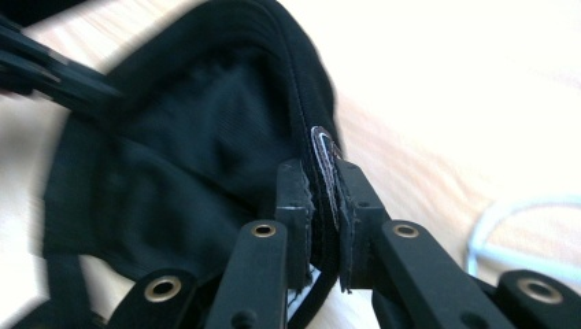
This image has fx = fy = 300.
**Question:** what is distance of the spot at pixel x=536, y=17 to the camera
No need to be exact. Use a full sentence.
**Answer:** Seen from the camera, the spot at pixel x=536, y=17 lies at a depth of 0.31 meters.

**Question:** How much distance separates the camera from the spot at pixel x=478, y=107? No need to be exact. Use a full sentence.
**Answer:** Seen from the camera, the spot at pixel x=478, y=107 lies at a depth of 0.23 meters.

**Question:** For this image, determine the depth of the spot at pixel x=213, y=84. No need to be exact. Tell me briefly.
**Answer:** The spot at pixel x=213, y=84 sits 0.22 meters from the camera.

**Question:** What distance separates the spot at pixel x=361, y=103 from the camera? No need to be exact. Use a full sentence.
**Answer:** Seen from the camera, the spot at pixel x=361, y=103 lies at a depth of 0.24 meters.

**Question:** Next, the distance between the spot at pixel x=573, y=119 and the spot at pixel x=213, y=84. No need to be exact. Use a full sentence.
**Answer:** The 3D distance between the spot at pixel x=573, y=119 and the spot at pixel x=213, y=84 comes to 0.27 meters.

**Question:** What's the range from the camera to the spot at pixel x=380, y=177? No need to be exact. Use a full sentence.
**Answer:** From where the picture was taken, the spot at pixel x=380, y=177 is about 0.20 meters away.

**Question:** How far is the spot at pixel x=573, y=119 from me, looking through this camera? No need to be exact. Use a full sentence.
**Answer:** From the lens, the spot at pixel x=573, y=119 is about 0.22 meters away.

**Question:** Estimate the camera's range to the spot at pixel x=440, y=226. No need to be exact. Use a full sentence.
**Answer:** The scene depth at the spot at pixel x=440, y=226 is 0.18 meters.

